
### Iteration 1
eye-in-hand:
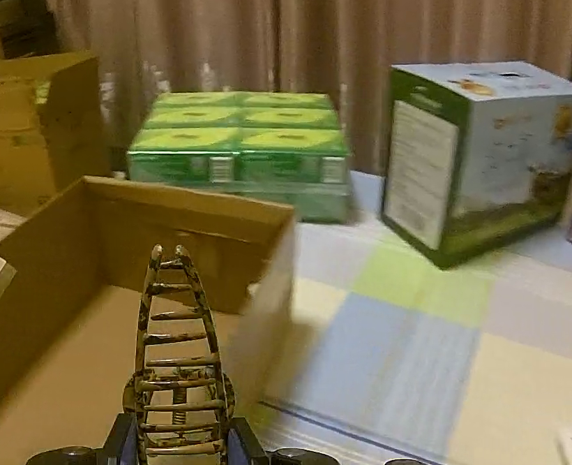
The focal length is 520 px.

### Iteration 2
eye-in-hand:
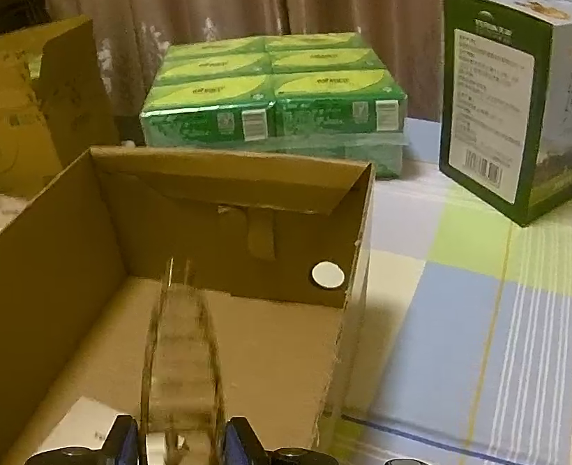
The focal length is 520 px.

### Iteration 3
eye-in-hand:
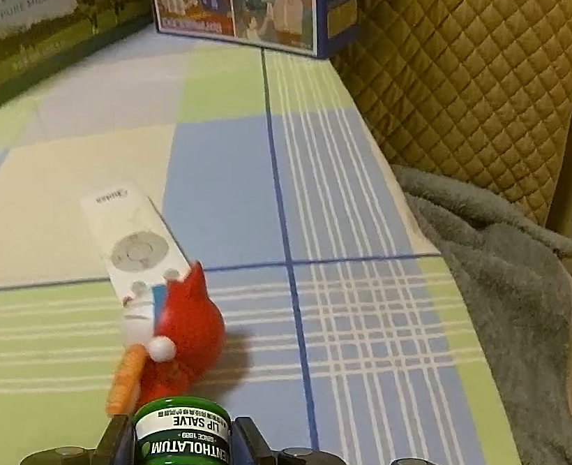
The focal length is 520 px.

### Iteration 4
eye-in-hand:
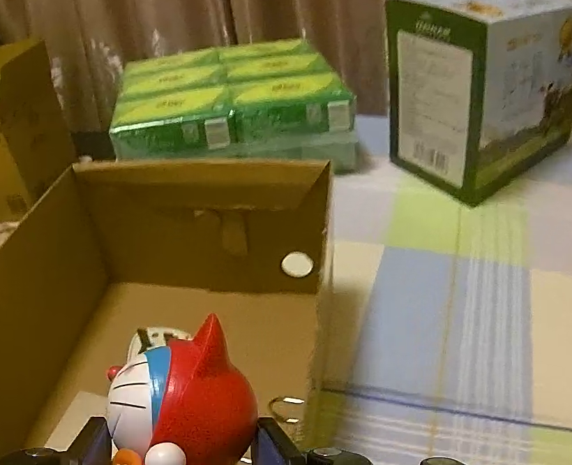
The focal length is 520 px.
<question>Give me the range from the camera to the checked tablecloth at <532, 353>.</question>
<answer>0.382 metres</answer>
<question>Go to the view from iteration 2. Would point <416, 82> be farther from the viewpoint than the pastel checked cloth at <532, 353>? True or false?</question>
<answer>true</answer>
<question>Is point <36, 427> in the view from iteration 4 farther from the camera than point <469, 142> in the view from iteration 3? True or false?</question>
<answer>false</answer>
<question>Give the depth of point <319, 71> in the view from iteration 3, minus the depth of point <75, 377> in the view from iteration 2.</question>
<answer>0.141 metres</answer>
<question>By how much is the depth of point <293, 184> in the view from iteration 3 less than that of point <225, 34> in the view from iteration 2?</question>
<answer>1.209 metres</answer>
